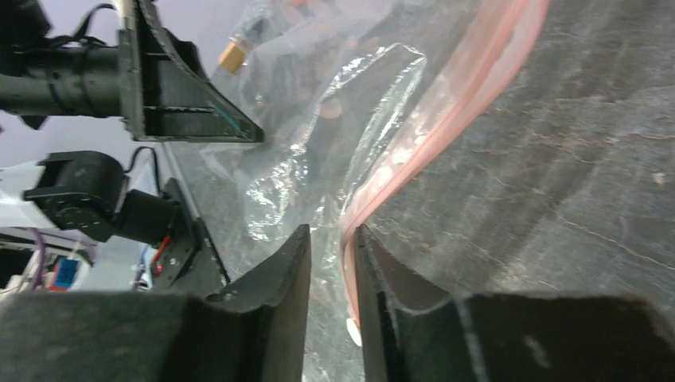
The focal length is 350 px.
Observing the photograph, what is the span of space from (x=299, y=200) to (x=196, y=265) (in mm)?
170

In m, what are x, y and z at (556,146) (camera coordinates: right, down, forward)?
(0.112, -0.023, 0.173)

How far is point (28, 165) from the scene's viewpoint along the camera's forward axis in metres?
0.37

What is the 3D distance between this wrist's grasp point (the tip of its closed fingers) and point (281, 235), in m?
0.16

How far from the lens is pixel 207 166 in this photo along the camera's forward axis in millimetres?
474

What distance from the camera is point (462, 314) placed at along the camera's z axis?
0.113 ft

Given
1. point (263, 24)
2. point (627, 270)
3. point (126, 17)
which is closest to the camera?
point (627, 270)

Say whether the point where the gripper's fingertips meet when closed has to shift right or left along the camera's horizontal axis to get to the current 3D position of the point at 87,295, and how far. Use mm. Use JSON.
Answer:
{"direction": "left", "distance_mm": 23}

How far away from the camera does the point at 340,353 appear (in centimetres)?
21.5

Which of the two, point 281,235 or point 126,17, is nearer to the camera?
point 126,17

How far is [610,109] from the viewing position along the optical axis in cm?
16.3

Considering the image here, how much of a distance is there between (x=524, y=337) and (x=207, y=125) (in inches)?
10.56

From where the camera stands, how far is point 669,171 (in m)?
0.14

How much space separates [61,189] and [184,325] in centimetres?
40.9

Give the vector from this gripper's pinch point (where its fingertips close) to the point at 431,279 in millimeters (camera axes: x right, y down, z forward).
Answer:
(55, 32, 43)

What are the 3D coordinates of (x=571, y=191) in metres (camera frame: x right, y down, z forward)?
(0.111, 0.000, 0.161)

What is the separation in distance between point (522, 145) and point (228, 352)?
18.6 centimetres

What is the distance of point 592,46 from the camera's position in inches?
7.07

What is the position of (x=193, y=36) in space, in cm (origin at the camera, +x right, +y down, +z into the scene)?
(-27.1, -29.8, 65.2)

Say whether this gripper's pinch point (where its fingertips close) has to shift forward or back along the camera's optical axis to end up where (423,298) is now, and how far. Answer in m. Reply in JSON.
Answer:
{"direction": "back", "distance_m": 0.077}

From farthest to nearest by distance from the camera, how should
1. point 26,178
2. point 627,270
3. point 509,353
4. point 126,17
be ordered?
point 26,178
point 126,17
point 627,270
point 509,353

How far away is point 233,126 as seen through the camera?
0.27 metres

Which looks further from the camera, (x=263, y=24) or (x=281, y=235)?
(x=263, y=24)

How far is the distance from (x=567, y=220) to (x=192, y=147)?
522 millimetres

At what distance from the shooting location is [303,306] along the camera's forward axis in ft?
0.38

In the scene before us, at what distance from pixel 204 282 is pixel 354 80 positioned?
25.3 centimetres

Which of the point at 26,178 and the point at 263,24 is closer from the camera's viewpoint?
the point at 26,178
